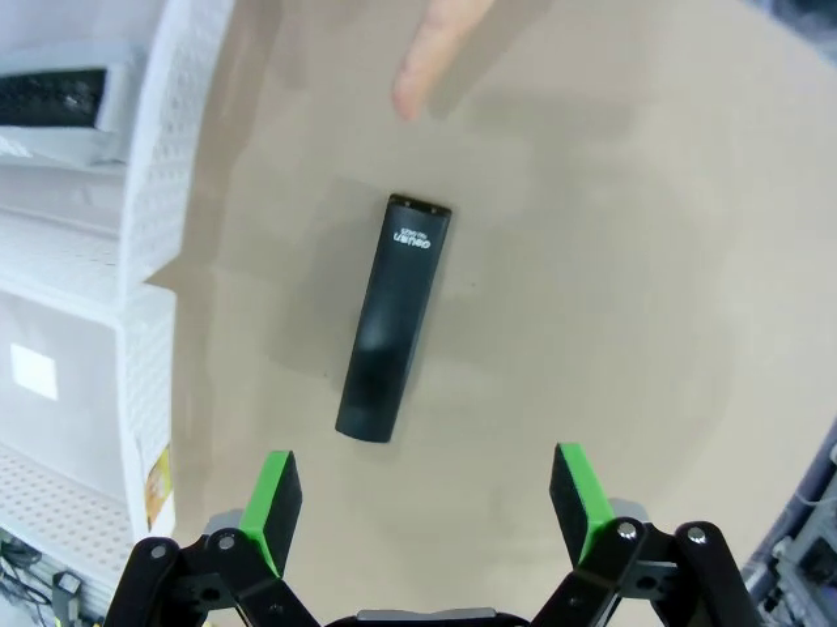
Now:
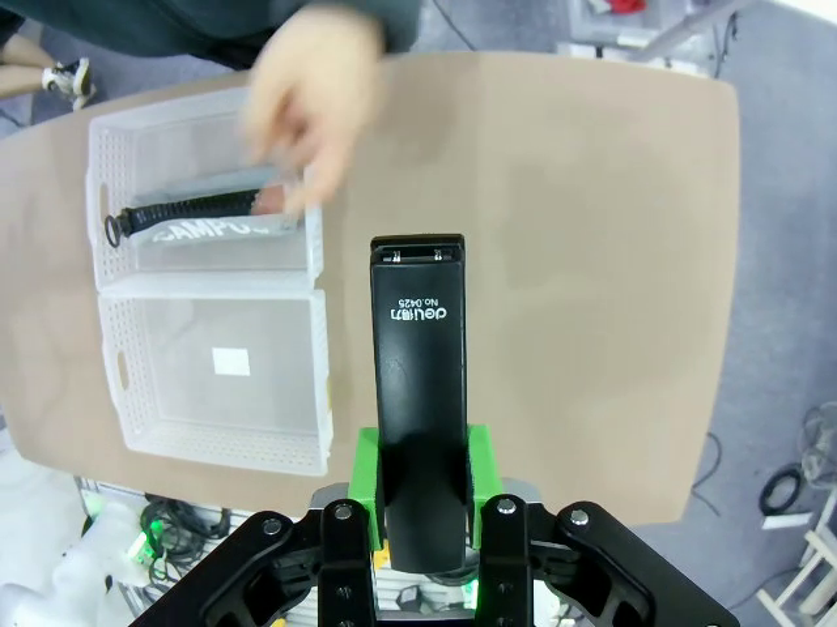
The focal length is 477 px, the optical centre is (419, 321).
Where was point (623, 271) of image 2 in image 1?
[713, 379]
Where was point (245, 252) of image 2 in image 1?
[61, 193]
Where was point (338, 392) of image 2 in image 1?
[183, 465]
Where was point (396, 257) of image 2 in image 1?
moved
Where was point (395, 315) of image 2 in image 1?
moved
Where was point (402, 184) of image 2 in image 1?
[367, 117]
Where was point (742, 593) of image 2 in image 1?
out of view
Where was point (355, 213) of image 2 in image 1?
[258, 155]
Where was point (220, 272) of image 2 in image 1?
[23, 220]
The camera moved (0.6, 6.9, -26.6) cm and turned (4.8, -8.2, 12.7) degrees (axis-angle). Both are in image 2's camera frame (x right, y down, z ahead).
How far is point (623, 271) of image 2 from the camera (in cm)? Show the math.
Match in image 1: (713, 379)
Lens distortion: too large to triangulate
Estimated depth ≈ 50.4 cm
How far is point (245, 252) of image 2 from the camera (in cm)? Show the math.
Match in image 1: (61, 193)
Lens distortion: too large to triangulate
Estimated depth ≈ 53.2 cm
